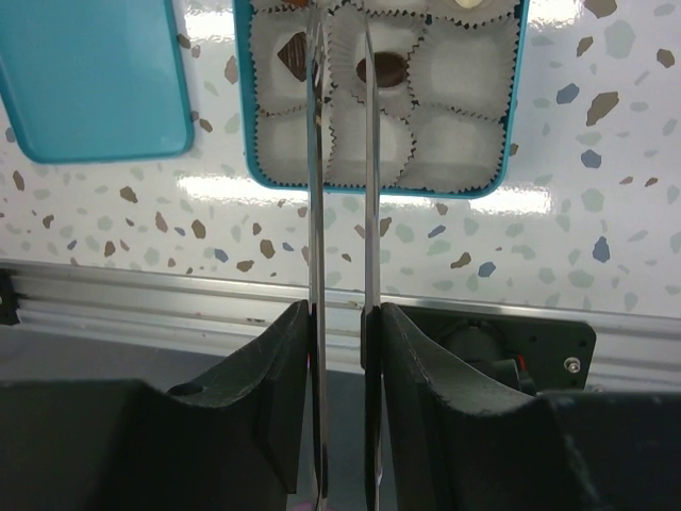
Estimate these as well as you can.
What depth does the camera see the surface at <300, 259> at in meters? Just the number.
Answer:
0.389
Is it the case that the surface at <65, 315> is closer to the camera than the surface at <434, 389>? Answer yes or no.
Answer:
No.
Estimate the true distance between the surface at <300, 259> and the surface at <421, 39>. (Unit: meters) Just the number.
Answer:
0.205
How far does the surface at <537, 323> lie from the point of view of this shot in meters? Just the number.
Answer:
0.358
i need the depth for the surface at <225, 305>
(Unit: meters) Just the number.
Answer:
0.423
